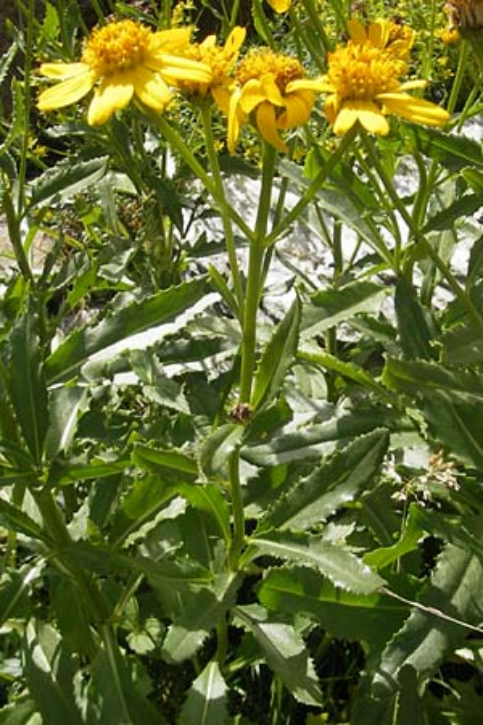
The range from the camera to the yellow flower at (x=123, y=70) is 0.36 meters.
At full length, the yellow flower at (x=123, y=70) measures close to 0.04 meters.
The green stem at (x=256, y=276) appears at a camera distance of 0.35 meters.
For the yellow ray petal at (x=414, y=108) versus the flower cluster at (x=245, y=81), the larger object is the flower cluster.
